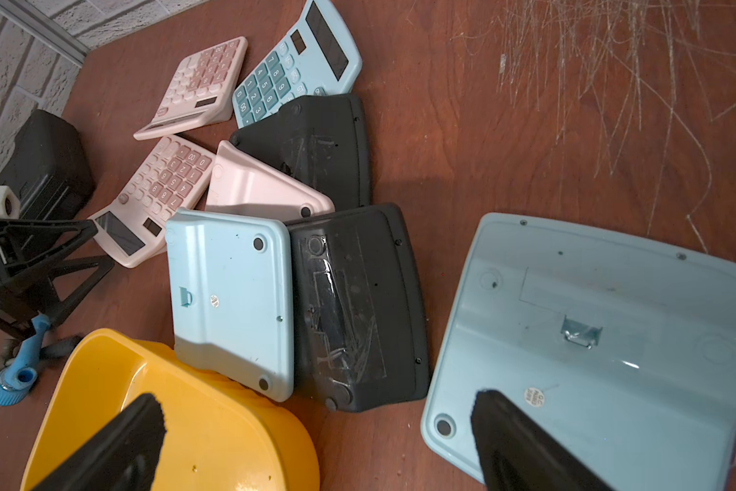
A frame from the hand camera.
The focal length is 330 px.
Please check if the black calculator located at (354, 308)'s width goes beyond 20 cm. Yes or no?
No.
i need the depth for the black calculator located at (354, 308)
(Unit: cm)
19.8 cm.
Could you estimate how far the light-blue calculator located at (600, 334) is from the camera? (Unit: cm)
16.3 cm.
